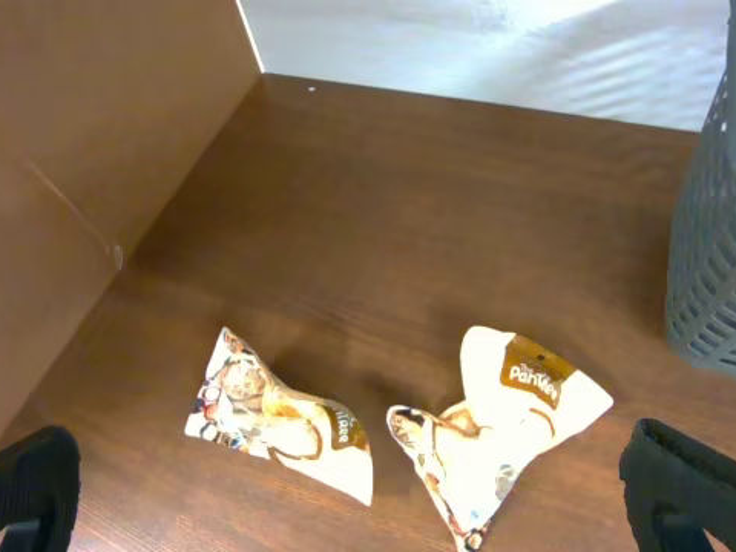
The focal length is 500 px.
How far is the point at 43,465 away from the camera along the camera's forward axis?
0.087m

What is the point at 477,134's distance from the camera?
71.7cm

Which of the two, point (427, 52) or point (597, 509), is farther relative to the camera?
point (427, 52)

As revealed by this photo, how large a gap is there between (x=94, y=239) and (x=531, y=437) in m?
0.568

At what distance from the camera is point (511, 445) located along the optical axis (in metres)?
0.459

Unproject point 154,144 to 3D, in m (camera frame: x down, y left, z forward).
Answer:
(-0.182, 0.296, 0.692)

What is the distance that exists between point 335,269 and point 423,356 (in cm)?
16.3

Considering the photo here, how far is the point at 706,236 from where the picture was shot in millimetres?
394

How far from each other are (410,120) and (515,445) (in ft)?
1.632

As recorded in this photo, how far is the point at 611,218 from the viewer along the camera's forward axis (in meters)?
0.608

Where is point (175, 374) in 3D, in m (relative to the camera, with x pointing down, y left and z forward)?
(0.116, 0.226, 0.587)

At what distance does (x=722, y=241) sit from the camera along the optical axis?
0.352 metres

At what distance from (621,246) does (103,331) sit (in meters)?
0.649

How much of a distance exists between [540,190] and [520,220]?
5.5cm

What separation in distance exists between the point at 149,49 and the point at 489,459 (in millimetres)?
637

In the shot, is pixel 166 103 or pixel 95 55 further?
pixel 166 103

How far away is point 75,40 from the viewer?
551mm

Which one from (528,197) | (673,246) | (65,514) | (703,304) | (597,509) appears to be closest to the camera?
(65,514)

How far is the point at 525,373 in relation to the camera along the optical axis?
1.552 ft

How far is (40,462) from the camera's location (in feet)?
0.283

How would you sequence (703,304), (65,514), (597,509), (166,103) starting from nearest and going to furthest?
(65,514), (703,304), (597,509), (166,103)

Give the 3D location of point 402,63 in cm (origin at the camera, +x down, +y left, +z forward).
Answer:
(-32.2, -5.2, 75.2)

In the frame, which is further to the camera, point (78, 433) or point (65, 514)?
point (78, 433)
